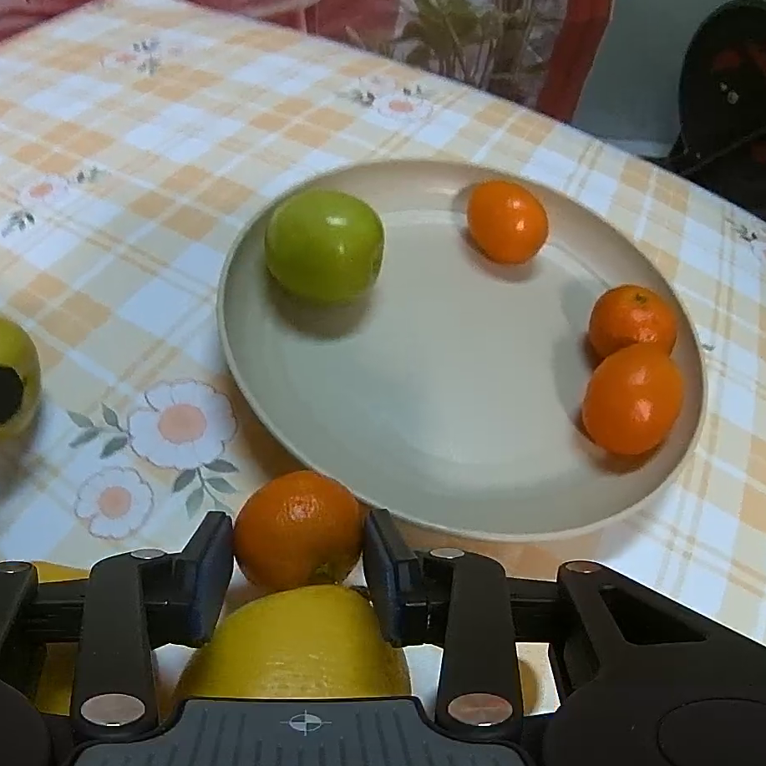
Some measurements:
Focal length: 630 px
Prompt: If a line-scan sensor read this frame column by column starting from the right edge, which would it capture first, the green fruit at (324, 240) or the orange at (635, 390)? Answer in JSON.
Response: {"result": "the orange"}

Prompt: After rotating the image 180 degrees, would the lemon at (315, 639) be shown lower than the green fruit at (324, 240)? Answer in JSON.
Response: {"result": "no"}

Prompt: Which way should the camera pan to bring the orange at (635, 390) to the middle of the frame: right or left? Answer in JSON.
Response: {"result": "right"}

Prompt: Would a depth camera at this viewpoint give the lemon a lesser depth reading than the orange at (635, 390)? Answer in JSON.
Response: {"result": "yes"}

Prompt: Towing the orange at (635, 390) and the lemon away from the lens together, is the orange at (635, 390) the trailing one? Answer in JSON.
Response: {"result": "no"}

